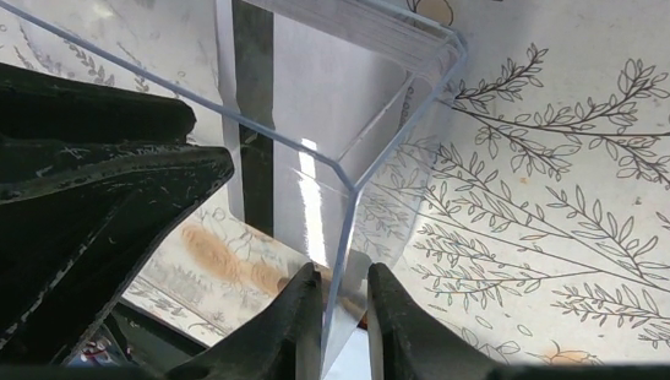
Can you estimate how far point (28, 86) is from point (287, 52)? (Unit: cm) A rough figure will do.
It comes to 6 cm.
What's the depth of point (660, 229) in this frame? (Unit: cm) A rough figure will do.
Point (660, 229) sits about 14 cm away.
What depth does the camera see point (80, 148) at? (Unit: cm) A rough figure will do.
Roughly 12 cm from the viewpoint.
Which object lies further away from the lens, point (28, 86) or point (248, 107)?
Point (248, 107) is farther.
